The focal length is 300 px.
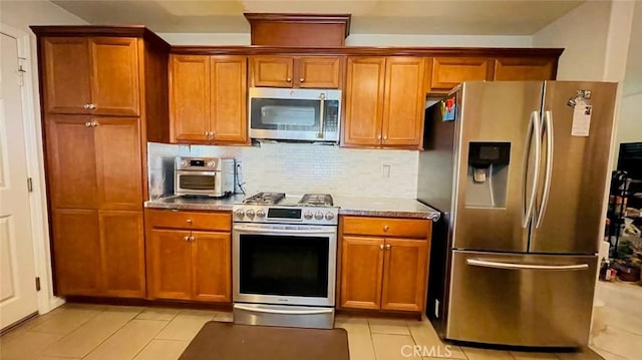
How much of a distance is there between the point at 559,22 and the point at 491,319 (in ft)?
7.85

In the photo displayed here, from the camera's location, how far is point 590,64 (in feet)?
7.02

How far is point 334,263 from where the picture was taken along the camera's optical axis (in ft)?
7.59

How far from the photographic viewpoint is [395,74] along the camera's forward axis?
8.35ft

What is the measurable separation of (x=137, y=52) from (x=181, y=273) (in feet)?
5.66

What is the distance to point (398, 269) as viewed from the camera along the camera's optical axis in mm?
2346

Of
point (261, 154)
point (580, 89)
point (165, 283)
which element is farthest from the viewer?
point (261, 154)

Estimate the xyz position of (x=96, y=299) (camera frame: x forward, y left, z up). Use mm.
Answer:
(2549, 1884, -1003)

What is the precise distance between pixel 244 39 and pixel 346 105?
1265mm

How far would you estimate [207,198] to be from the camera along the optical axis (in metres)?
2.63

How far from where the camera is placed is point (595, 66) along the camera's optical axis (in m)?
2.09

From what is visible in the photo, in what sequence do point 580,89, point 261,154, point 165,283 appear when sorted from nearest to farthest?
1. point 580,89
2. point 165,283
3. point 261,154

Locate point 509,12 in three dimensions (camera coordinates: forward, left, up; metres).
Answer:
(2.38, -1.48, 1.32)

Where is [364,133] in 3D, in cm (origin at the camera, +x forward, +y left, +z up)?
(261, -38, 40)

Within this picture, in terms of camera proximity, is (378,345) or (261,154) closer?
(378,345)

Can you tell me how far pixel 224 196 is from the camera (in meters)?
2.76

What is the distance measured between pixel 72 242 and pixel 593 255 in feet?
12.5

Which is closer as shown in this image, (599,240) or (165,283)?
(599,240)

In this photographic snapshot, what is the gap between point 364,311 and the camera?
2512mm

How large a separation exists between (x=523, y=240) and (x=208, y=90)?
8.73ft

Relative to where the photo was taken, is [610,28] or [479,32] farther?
[479,32]

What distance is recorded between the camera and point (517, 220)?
1.99m

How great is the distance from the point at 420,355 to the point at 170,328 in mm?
1817
